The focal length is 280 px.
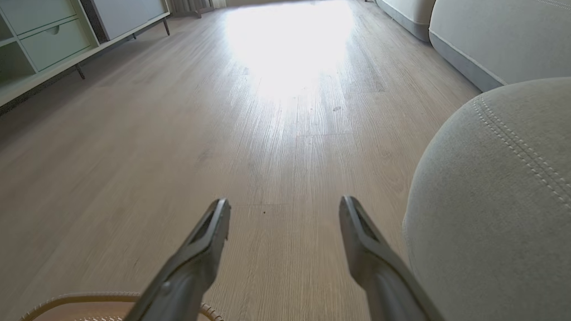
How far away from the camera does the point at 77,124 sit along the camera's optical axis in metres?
1.141

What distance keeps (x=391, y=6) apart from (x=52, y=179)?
6.589ft

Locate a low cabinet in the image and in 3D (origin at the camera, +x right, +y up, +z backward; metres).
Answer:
[37,33], at (-1.088, 0.560, -1.153)

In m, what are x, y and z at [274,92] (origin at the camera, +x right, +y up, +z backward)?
(-0.049, 0.291, -1.182)

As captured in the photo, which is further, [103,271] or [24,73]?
[24,73]

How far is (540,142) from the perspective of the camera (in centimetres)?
21.8

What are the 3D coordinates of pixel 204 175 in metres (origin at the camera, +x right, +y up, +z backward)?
(-0.230, -0.044, -0.785)

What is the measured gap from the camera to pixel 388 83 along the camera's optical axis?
1129 mm

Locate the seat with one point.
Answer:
(527,212)

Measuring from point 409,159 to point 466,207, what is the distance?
1.697 feet

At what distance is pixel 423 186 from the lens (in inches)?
13.75

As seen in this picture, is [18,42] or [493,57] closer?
[493,57]

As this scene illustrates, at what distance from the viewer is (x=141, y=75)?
1.554m

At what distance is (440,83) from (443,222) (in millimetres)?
970

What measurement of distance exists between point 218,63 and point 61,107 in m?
0.820

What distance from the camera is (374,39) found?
63.71 inches

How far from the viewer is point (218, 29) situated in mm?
2260

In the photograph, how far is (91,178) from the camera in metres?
0.828

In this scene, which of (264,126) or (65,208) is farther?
(264,126)
